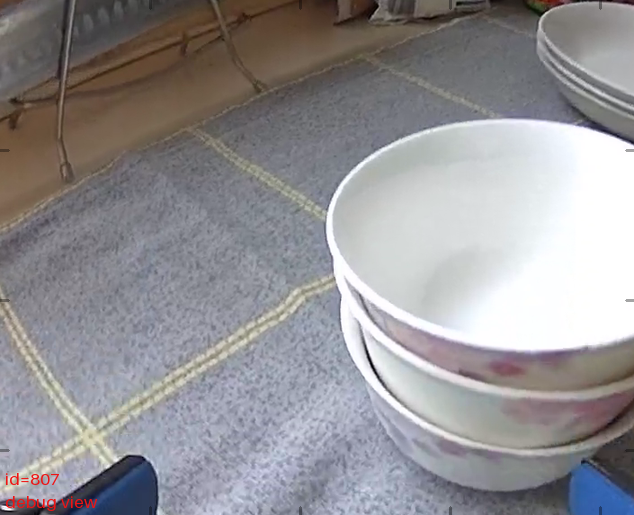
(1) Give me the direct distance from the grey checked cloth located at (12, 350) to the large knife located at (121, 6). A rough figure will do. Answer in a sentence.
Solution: Taking depth into account, the grey checked cloth located at (12, 350) and the large knife located at (121, 6) are 21 cm apart.
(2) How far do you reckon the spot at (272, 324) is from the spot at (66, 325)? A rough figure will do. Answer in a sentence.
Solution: The direct distance between the spot at (272, 324) and the spot at (66, 325) works out to 9 cm.
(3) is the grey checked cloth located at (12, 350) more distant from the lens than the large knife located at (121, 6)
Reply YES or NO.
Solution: NO
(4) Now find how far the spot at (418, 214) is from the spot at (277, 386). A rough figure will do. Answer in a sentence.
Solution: The spot at (277, 386) and the spot at (418, 214) are 9 cm apart.
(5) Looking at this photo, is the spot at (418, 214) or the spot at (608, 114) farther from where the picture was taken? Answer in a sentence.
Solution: Seen from the camera, of the spot at (418, 214) and the spot at (608, 114) the further one is the spot at (608, 114).
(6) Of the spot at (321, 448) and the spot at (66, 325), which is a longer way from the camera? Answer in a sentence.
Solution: Of the spot at (321, 448) and the spot at (66, 325), the camera is farther from the spot at (66, 325).
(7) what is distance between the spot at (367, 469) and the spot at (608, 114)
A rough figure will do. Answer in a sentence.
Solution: The spot at (608, 114) lies at a distance from the spot at (367, 469) of about 26 cm.
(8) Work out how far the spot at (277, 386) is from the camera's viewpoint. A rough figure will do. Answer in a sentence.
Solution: From where the picture was taken, the spot at (277, 386) is about 25 cm away.
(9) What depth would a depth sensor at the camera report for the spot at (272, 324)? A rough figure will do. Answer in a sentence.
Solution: In this image, the depth of the spot at (272, 324) is roughly 28 cm.
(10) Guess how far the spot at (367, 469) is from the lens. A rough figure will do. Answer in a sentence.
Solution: Looking through the camera, the spot at (367, 469) is about 23 cm away.
